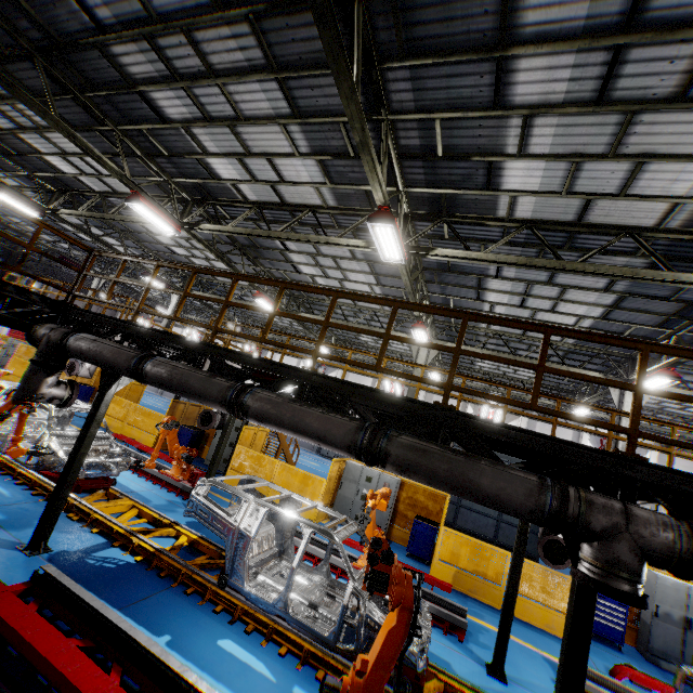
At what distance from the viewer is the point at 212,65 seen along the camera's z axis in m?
6.57

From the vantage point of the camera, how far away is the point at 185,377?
17.1 feet

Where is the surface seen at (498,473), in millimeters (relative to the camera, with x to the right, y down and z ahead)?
(1591, 1330, 3623)

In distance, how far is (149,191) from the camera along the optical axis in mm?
12312

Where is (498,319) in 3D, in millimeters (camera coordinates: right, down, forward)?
(2010, -351, 4578)

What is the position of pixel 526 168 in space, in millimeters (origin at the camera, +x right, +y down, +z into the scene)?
(3451, -3410, 6633)

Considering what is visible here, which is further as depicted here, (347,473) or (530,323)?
(347,473)

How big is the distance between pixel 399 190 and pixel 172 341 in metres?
5.90

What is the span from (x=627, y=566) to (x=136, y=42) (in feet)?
35.1

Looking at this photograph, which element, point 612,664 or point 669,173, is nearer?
point 669,173

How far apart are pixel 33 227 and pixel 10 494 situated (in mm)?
22235

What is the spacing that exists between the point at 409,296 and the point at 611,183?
5747mm

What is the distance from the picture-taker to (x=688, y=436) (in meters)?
17.8

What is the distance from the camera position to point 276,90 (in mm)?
6672

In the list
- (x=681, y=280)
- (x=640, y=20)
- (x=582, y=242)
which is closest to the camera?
(x=640, y=20)

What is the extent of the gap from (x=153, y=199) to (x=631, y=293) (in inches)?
551

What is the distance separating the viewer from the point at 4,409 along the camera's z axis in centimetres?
671

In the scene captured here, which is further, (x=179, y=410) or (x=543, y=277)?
(x=179, y=410)

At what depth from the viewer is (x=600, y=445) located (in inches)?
987

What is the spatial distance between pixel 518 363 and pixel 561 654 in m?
3.04

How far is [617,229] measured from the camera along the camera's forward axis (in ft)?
23.8

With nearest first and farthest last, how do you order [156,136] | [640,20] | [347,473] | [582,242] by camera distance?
[640,20] < [582,242] < [156,136] < [347,473]

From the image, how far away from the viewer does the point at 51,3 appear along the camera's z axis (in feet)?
20.9
